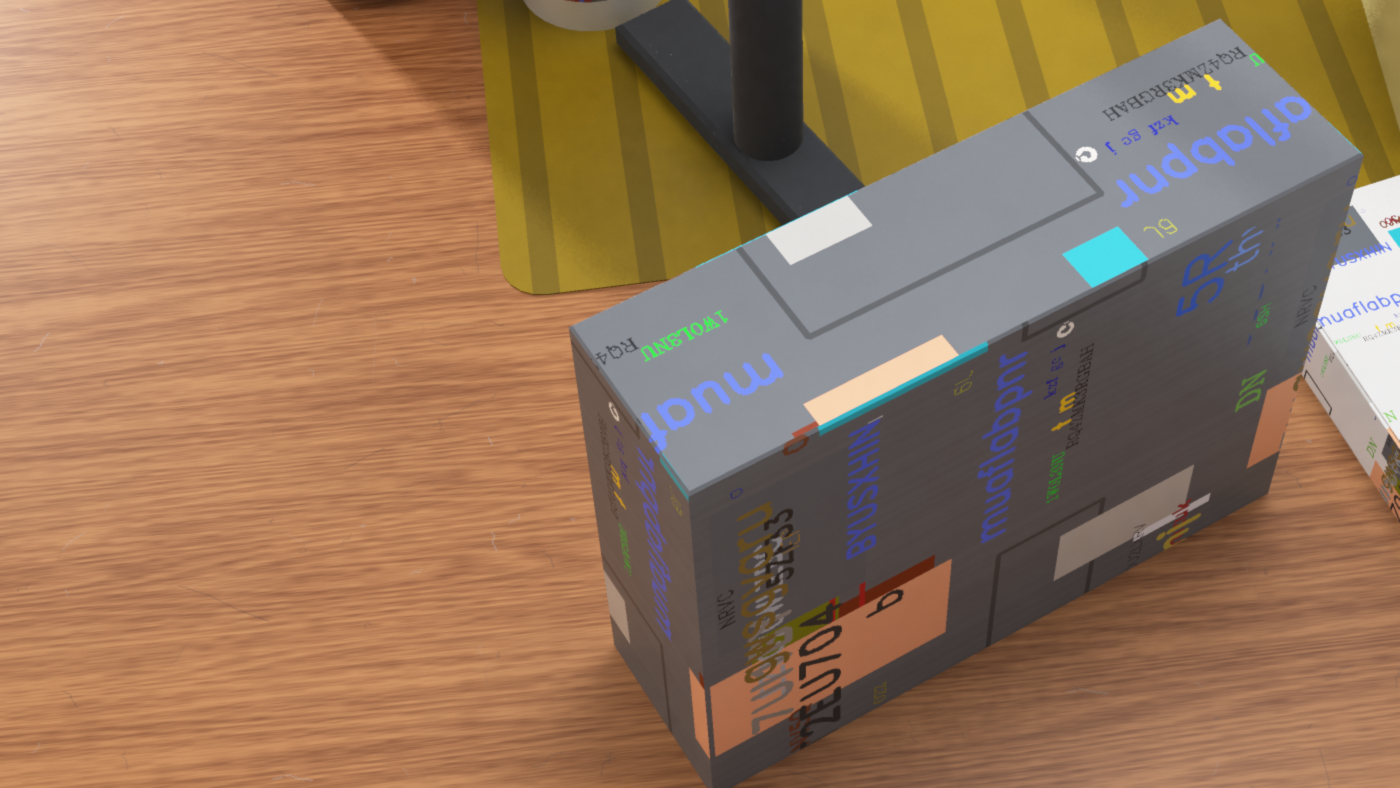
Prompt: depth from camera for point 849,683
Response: 658 mm

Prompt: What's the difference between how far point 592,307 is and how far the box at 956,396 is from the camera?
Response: 207 mm

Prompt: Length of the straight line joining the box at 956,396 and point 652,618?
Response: 117 mm

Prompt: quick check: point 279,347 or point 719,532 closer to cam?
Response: point 719,532

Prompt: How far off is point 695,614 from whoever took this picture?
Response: 584 mm

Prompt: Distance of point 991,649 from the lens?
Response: 691 mm

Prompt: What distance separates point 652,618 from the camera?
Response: 632 mm

